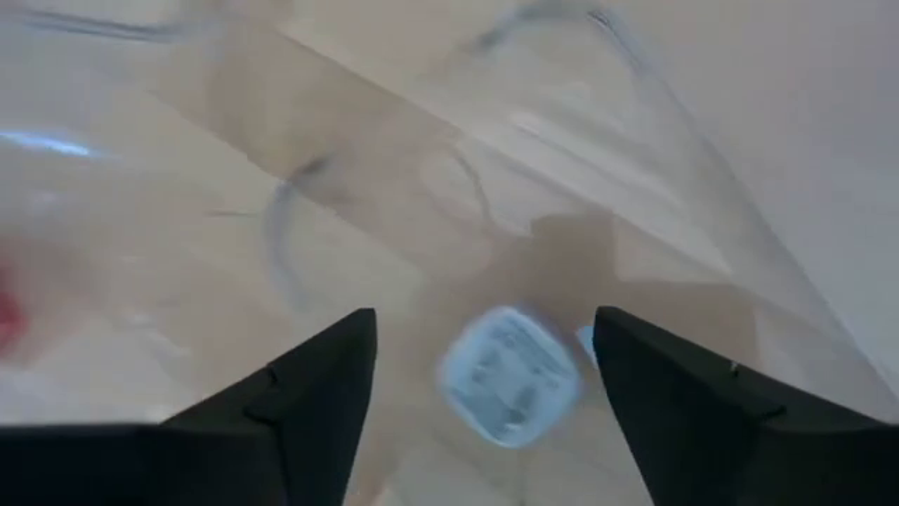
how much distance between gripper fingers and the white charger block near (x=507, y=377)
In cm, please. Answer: My estimate: 1.3 centimetres.
